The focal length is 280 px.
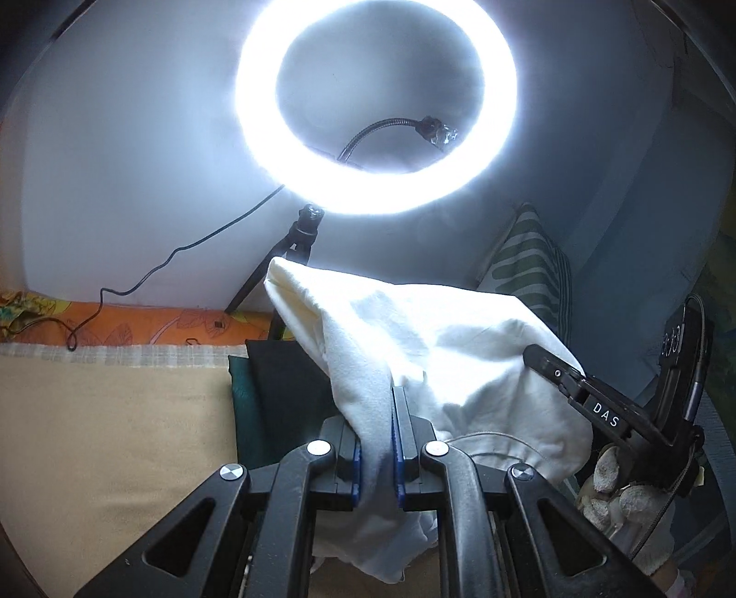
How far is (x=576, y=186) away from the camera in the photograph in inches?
24.21

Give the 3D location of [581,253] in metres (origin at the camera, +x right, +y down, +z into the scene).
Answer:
(0.819, -0.243, 0.836)

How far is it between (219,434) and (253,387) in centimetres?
6.7

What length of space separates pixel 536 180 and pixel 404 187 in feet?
1.57

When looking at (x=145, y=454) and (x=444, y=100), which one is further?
(x=444, y=100)

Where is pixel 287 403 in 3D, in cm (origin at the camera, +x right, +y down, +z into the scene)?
(-7.1, 7.5, 23.1)

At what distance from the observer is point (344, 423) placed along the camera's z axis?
0.10m

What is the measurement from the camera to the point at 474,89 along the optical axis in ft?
0.68

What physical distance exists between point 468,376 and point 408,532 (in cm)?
10.3

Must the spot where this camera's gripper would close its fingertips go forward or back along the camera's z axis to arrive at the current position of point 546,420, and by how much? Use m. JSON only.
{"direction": "forward", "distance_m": 0.031}

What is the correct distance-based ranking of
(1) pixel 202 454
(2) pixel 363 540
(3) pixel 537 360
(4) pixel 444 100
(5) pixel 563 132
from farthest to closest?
(5) pixel 563 132 > (4) pixel 444 100 > (1) pixel 202 454 > (3) pixel 537 360 > (2) pixel 363 540

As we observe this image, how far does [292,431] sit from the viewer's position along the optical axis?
21.0 centimetres

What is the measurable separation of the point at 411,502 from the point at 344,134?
0.965 ft

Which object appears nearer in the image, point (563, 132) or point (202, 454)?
point (202, 454)

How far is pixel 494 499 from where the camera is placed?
0.200 ft

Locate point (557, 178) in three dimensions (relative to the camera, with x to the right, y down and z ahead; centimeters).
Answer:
(49.4, -36.3, 54.7)

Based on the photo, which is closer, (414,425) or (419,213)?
(414,425)

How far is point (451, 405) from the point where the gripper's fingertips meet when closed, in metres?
0.05

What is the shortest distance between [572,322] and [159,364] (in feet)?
3.82

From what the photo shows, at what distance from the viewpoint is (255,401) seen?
0.23 metres

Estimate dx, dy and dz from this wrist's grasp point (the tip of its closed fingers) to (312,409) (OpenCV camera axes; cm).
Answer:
(-5.0, 4.7, 10.6)

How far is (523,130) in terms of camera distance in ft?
1.30

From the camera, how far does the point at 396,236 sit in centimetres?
45.4

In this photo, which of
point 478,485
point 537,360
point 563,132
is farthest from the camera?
point 563,132

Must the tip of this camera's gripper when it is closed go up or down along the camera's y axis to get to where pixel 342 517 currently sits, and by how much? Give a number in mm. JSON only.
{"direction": "down", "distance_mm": 38}

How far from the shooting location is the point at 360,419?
0.322ft

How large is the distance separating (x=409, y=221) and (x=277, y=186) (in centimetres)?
22.9
